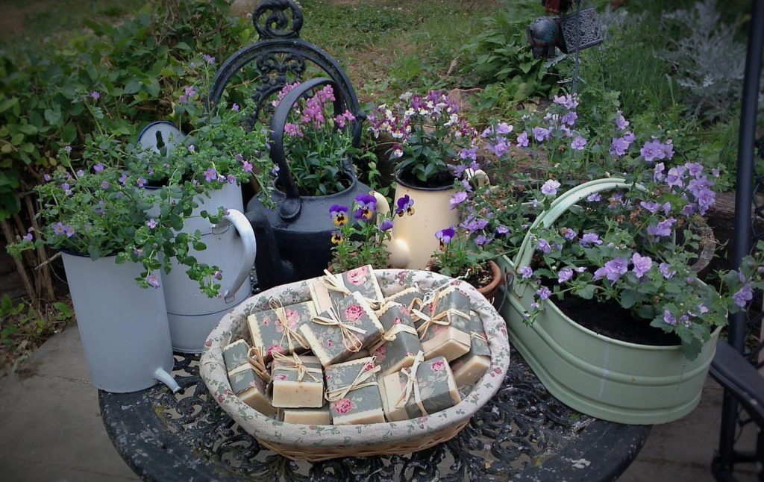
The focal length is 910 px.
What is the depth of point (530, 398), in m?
1.082
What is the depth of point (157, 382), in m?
1.096
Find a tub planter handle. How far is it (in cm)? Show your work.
Location: (559, 211)
Edge pixels: (515, 258), (608, 177)
Apparent span = sqrt((608 - 515)**2 + (258 - 177)**2) = 123 px
Physical span ~ 14.9 cm
Depth = focal length * physical span / apparent span = 910 * 14.9 / 123 = 110.2 cm
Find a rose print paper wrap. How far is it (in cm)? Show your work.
Location: (342, 330)
Edge pixels: (310, 348), (374, 313)
Apparent span = sqrt((374 - 310)**2 + (348 - 313)**2) = 73 px
Physical span ~ 8.2 cm
Depth = focal length * physical span / apparent span = 910 * 8.2 / 73 = 102.2 cm
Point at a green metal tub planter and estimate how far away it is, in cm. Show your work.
Location: (598, 355)
Edge pixels: (504, 257), (669, 419)
Apparent span = sqrt((669 - 504)**2 + (419 - 257)**2) = 231 px
Physical span ~ 25.9 cm
Depth = focal length * physical span / apparent span = 910 * 25.9 / 231 = 102.0 cm
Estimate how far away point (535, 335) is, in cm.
109.2
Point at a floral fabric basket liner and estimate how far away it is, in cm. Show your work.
Location: (351, 432)
Edge pixels: (204, 382), (507, 361)
Apparent span = sqrt((507 - 204)**2 + (382 - 361)**2) = 304 px
Physical span ~ 31.8 cm
Depth = focal length * physical span / apparent span = 910 * 31.8 / 304 = 95.2 cm
